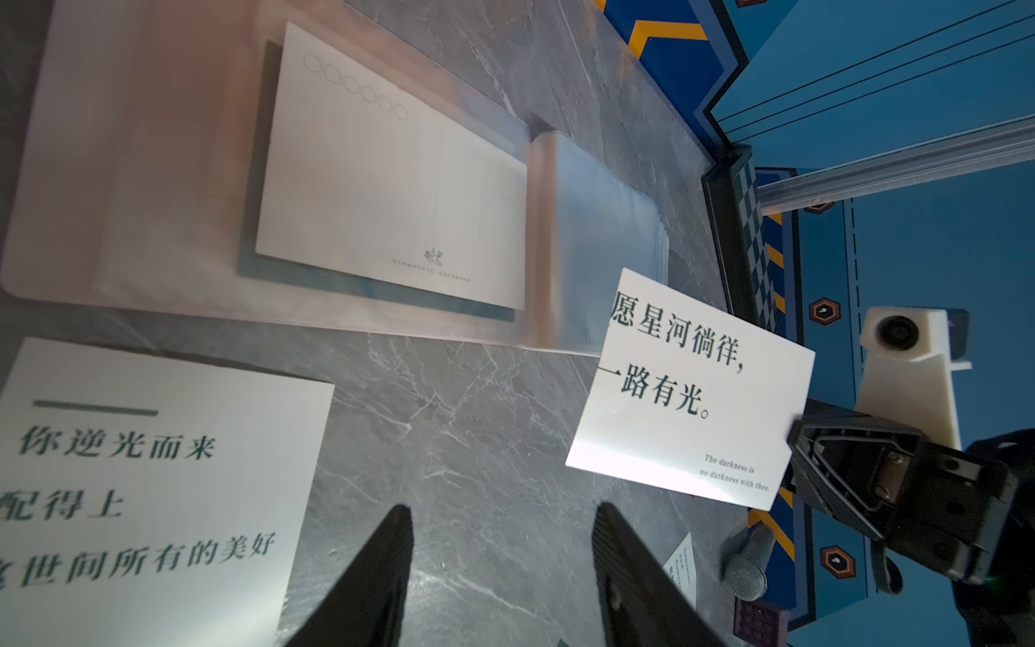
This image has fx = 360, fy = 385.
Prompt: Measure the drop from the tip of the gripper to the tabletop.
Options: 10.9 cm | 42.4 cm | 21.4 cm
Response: 10.9 cm

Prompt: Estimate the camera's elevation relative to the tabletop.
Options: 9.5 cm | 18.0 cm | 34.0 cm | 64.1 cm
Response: 18.0 cm

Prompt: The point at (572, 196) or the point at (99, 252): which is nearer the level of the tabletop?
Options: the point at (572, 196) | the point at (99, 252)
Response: the point at (99, 252)

